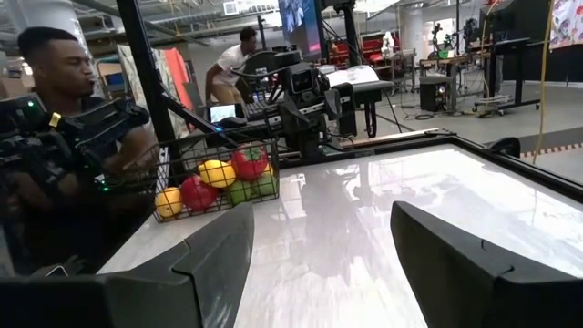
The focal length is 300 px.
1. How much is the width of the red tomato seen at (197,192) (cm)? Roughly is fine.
7 centimeters
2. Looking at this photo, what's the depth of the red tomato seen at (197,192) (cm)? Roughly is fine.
58 centimeters
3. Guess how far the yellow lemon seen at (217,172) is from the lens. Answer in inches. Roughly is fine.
23 inches
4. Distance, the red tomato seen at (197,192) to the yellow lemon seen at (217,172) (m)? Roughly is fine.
0.05 meters
